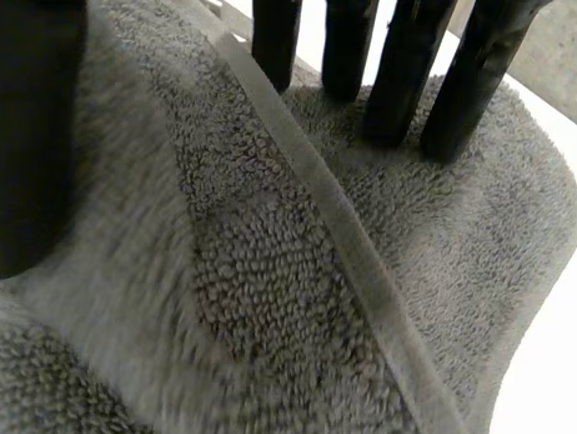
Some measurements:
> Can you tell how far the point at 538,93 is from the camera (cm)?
Estimated at 58.4 cm.
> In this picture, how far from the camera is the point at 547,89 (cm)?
About 57.8 cm.
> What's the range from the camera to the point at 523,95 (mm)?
The depth is 568 mm.
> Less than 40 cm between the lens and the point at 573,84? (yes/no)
no
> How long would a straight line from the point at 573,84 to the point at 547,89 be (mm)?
My estimate is 27 mm.
